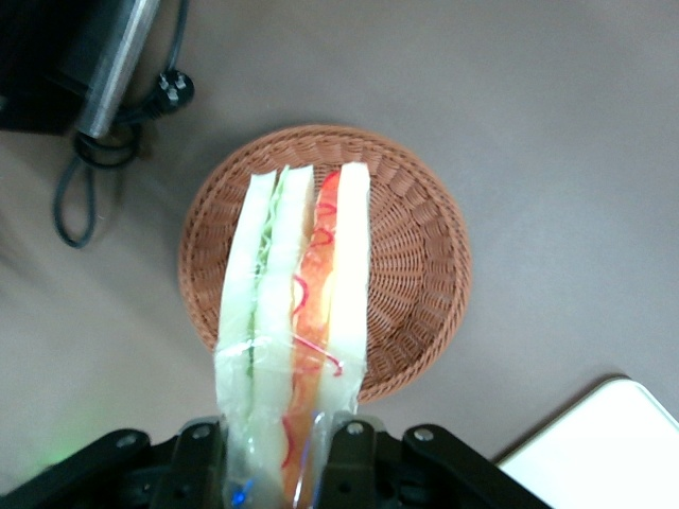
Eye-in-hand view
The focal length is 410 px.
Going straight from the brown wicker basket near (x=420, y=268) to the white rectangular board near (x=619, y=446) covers 13.6 in.
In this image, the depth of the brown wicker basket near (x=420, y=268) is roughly 18.0 in.
